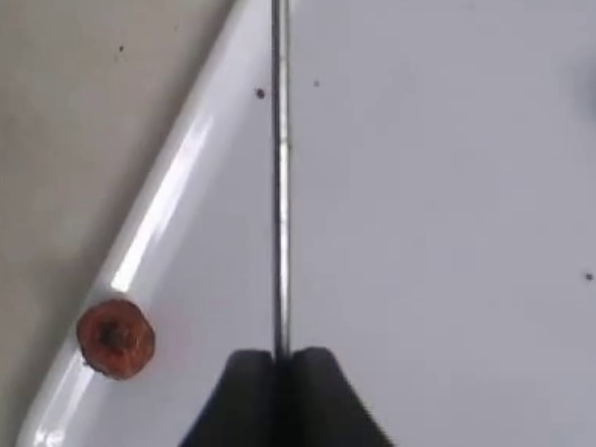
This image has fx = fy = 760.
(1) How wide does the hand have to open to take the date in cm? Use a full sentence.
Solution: Side to side, the width of the date is about 2.4cm.
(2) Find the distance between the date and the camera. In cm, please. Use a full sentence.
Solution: Judging by eye, the date is 25.1cm from the camera.
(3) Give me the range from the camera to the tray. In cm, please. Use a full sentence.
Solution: Seen from the camera, the tray lies at a depth of 22.8cm.
